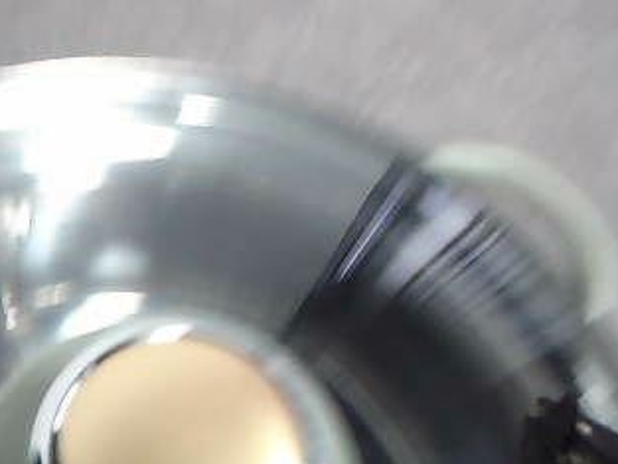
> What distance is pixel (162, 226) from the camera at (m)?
~0.254 m.
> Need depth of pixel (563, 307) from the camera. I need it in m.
~0.251 m.
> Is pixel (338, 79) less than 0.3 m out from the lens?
No.
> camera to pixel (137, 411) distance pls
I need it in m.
~0.142 m.
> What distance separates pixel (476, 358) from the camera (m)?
~0.250 m.
